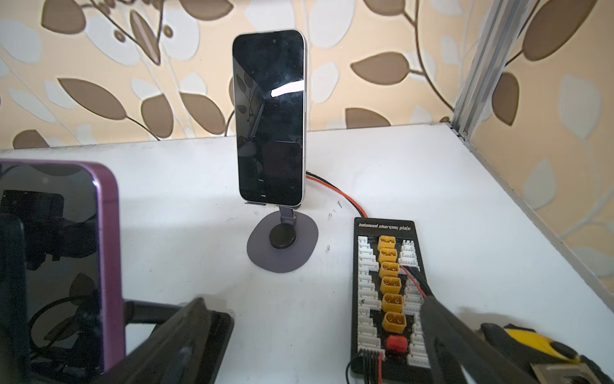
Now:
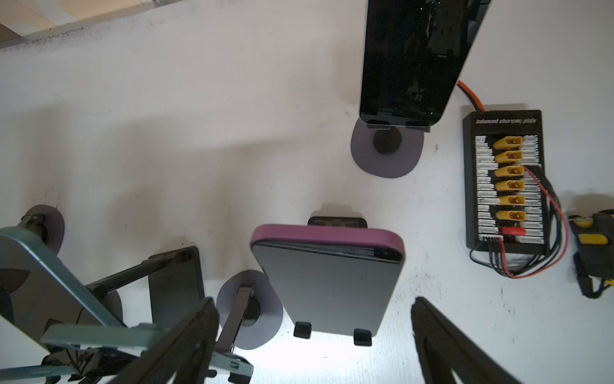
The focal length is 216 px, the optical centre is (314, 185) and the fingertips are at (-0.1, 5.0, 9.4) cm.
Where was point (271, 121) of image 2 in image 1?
[189, 212]
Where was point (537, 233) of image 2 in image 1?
[421, 351]
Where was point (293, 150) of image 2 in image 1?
[194, 237]
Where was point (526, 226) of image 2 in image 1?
[409, 340]
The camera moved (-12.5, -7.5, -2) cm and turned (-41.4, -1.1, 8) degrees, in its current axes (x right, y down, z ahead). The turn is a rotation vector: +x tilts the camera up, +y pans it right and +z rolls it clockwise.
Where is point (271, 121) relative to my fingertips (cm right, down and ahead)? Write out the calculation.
Same point in image 1: (189, 212)
Lens distortion: small
With the camera's turn undone = (189, 212) rotated by (41.4, 1.1, -8) degrees = (168, 61)
Parallax in x = 168 − 271 = -103 px
Pixels from centre = 168 − 314 = -146 px
Depth = (focal length × move right − pixels from centre × move ahead) / parallax = (216 × (-12.5) − (-146) × (-2)) / (-103) = (-2700 − 292) / (-103) = -2992 / (-103) = 29.0 cm
Right of the camera ≈ -5.8 cm
Down from the camera ≈ -8.1 cm
From the fingertips = (right, down, depth) − fingertips = (-5.8, -8.1, 29.0) − (-0.1, 5.0, 9.4) = (-5.7, -13.1, 19.6) cm
Between the fingers? no
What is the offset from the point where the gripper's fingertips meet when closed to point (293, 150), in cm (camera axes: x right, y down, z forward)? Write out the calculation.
Same point in image 1: (194, 237)
Lens distortion: small
With the camera's turn undone = (194, 237) rotated by (41.4, 1.1, -8) degrees = (189, 90)
Parallax in x = 189 − 293 = -104 px
Pixels from centre = 189 − 314 = -125 px
Depth = (focal length × move right − pixels from centre × move ahead) / parallax = (216 × (-12.5) − (-125) × (-2)) / (-104) = (-2700 − 250) / (-104) = -2950 / (-104) = 28.4 cm
Right of the camera ≈ -2.8 cm
Down from the camera ≈ -4.4 cm
From the fingertips = (right, down, depth) − fingertips = (-2.8, -4.4, 28.4) − (-0.1, 5.0, 9.4) = (-2.7, -9.4, 19.0) cm
Between the fingers? no
